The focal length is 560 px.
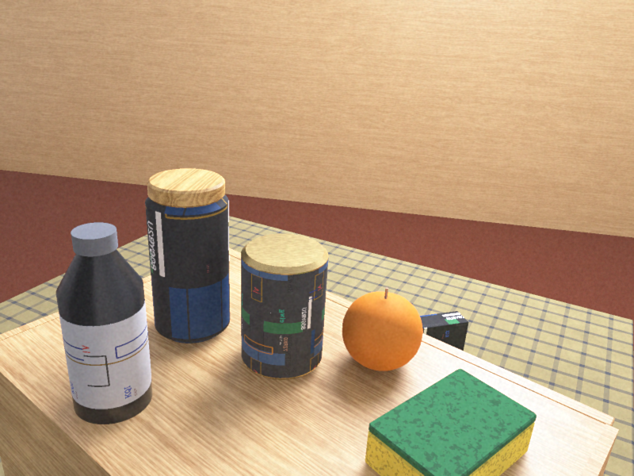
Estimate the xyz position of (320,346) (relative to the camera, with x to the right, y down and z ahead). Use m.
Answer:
(0.003, 0.096, 0.496)

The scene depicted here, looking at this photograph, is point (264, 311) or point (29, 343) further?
point (29, 343)

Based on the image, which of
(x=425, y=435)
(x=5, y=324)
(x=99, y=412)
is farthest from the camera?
(x=5, y=324)

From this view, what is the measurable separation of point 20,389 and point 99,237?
172mm

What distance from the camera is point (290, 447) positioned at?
41.5 cm

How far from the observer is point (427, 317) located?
1.004 metres

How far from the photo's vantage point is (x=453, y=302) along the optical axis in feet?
4.075

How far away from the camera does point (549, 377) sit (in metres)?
1.012

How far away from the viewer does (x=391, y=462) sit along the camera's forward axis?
0.381 m

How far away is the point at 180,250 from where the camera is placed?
483 millimetres

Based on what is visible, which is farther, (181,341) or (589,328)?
(589,328)

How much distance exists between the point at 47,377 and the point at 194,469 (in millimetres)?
170

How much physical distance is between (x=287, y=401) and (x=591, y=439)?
0.794 feet

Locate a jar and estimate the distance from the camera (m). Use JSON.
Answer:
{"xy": [189, 254], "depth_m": 0.486}

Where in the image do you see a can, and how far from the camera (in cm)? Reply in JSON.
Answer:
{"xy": [283, 305], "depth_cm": 45.2}

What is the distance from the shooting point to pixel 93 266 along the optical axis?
0.389 m

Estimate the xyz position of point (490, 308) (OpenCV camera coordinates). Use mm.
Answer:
(381, 154, 1228)

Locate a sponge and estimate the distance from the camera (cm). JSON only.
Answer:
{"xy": [451, 431], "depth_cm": 38.8}

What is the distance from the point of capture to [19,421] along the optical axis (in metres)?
0.483

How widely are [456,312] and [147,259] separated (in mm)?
749

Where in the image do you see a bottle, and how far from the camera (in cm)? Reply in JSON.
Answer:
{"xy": [104, 329], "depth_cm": 39.5}
